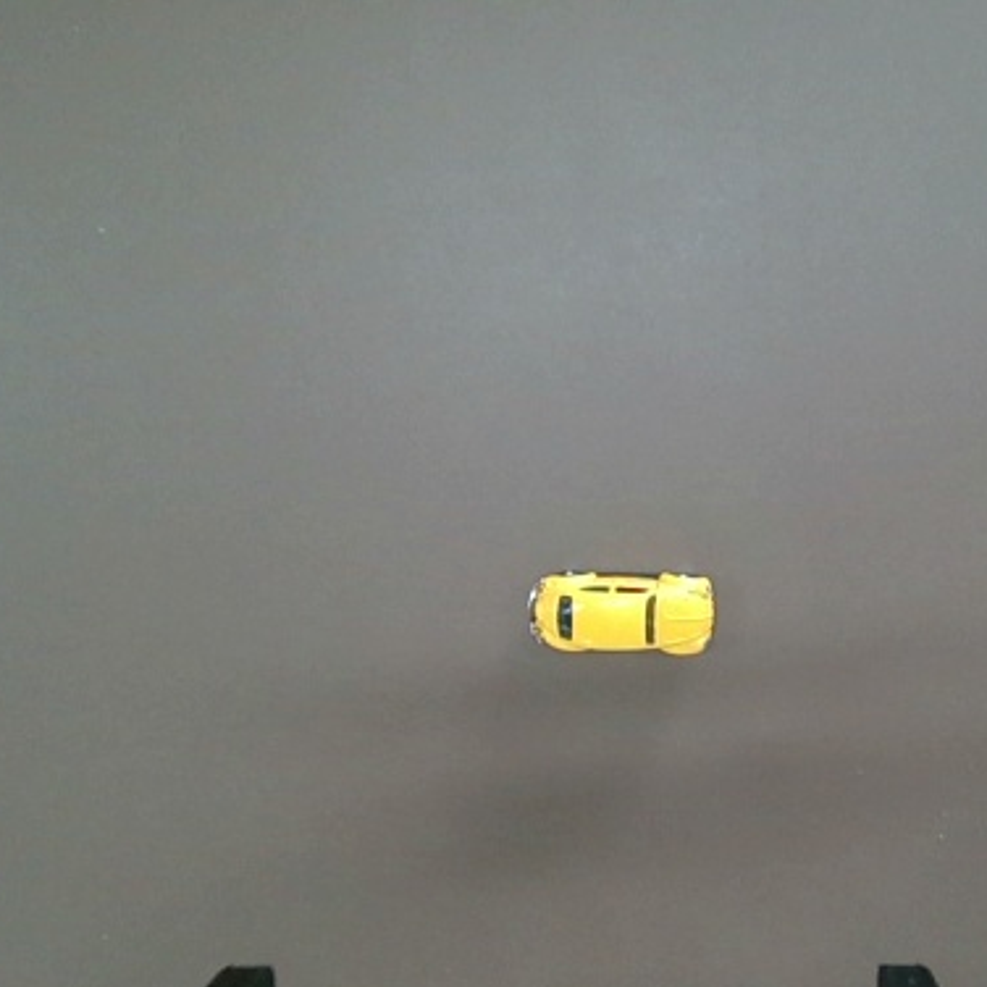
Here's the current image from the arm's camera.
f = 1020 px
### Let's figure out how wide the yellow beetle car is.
1.8 inches

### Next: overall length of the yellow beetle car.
4.3 inches

